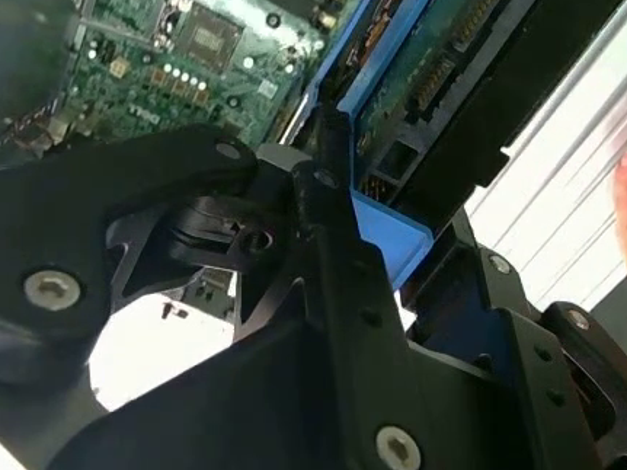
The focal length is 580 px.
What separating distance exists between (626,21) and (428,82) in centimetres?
39.9

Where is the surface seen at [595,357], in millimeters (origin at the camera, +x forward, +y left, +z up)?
(107, -53, -23)

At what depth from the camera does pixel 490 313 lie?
0.104 meters

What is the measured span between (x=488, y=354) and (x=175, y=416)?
0.056 m

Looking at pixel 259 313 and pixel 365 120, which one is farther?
pixel 365 120

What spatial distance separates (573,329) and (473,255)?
0.025m

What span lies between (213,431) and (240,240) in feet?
0.156

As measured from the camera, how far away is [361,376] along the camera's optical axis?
71 millimetres

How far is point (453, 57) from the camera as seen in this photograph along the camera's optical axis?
0.372 feet

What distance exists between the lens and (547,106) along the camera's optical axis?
469mm

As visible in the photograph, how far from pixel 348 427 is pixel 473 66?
0.078 meters

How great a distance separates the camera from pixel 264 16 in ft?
1.404

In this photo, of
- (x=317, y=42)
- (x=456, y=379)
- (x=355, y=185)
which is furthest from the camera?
(x=317, y=42)

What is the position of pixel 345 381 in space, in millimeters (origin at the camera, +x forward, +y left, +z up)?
(69, -4, -17)

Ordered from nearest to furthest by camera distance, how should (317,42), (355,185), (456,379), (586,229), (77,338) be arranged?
1. (77,338)
2. (456,379)
3. (355,185)
4. (317,42)
5. (586,229)

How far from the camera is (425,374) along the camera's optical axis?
86mm

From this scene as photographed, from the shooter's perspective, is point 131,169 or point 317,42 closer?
point 131,169

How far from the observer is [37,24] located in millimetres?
375

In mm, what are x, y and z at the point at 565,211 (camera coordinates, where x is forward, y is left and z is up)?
(527, -235, 22)

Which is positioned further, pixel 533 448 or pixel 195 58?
pixel 195 58

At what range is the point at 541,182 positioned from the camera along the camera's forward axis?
0.511 metres

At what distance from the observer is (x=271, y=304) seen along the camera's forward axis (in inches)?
4.00

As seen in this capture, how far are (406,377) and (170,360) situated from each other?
628 millimetres
